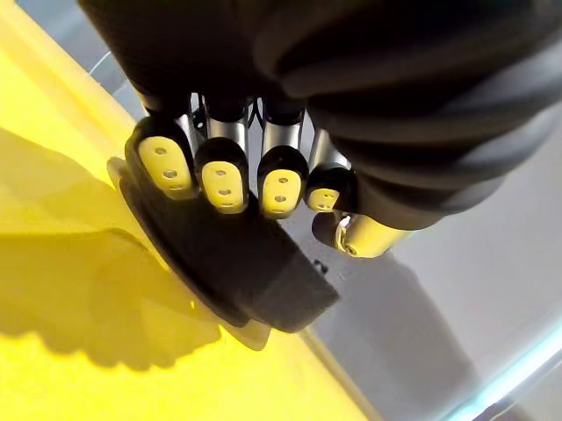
between point <413, 191> and point <297, 154> which is further from camera
Point <297, 154> sits farther back.
between point <220, 190> and point <155, 315> which is further from camera
Point <155, 315> sits farther back.
between point <355, 166> and point <154, 203> which is further from camera
Point <154, 203> sits farther back.
Check whether the distance from the camera to point <14, 398> exceeds 11cm. (Y/N)
N
Find the distance between point <154, 203> and point <297, 154>. Report lengths in centimetres.
Roughly 9.1cm in a straight line.
Please give distance of point <413, 191> from point <220, 190>. Report lengths in centimetres.
Best guess: 6.6cm.
